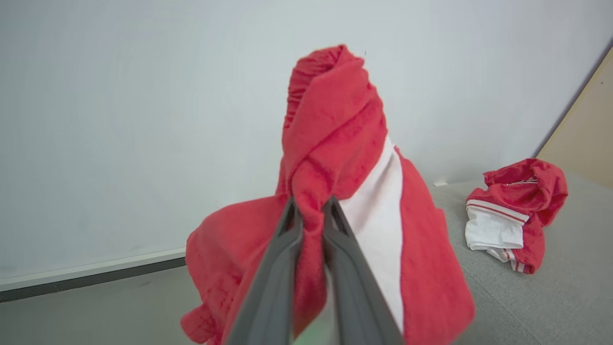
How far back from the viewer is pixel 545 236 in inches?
18.10

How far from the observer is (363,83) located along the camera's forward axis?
108 millimetres

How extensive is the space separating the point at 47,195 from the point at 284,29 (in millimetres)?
567

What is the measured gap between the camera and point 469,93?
2.601 ft

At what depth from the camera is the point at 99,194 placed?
47.5 centimetres

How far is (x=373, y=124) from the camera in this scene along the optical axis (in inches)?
4.57

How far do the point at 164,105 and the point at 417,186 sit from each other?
47.9 centimetres

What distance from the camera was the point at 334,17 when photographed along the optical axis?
484mm

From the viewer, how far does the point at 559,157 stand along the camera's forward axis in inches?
48.25

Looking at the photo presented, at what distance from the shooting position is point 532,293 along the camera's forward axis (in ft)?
1.184

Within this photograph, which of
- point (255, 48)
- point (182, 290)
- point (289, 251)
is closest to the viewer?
point (289, 251)

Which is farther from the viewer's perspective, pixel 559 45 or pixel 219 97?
pixel 559 45

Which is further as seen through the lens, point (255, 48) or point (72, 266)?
point (72, 266)

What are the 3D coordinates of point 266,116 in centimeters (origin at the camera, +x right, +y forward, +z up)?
(-9.1, 53.9, 15.2)

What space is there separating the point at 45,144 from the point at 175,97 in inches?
9.34

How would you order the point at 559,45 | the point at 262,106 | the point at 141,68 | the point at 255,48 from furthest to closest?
the point at 559,45 > the point at 262,106 > the point at 255,48 > the point at 141,68

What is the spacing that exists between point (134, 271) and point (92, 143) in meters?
0.370

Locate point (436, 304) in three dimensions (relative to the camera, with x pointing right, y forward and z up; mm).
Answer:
(53, 93, -50)

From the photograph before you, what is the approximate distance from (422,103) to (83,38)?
31.66 inches

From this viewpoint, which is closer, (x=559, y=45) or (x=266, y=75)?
(x=266, y=75)

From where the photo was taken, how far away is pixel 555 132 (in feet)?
4.127

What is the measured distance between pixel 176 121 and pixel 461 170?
3.765ft

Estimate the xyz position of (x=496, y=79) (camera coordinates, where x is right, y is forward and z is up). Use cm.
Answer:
(68.2, 81.4, 36.8)
